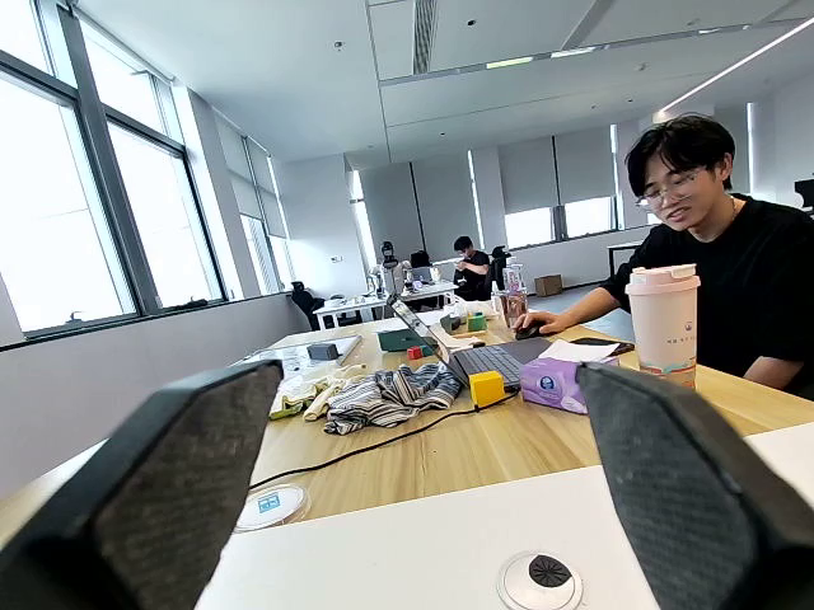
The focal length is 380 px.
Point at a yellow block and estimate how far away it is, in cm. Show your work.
Location: (485, 384)
Edges: (470, 391), (503, 386)
Span in the image = √((503 - 470)² + (391 - 386)²) = 33 px
Real span ≈ 5.7 cm
Depth = focal length × real span / span in the image = 380 × 5.7 / 33 = 65.6 cm
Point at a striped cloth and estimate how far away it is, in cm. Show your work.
Location: (388, 397)
Edges: (327, 415), (456, 379)
Span in the image = √((456 - 327)² + (415 - 379)²) = 134 px
Real span ≈ 25.0 cm
Depth = focal length × real span / span in the image = 380 × 25.0 / 134 = 70.9 cm
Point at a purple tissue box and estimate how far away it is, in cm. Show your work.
Location: (547, 378)
Edges: (552, 405), (559, 360)
Span in the image = √((559 - 552)² + (405 - 360)²) = 46 px
Real span ≈ 7.2 cm
Depth = focal length × real span / span in the image = 380 × 7.2 / 46 = 59.5 cm
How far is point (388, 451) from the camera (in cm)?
54.8
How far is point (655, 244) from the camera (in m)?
1.003
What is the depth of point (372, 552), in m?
0.343
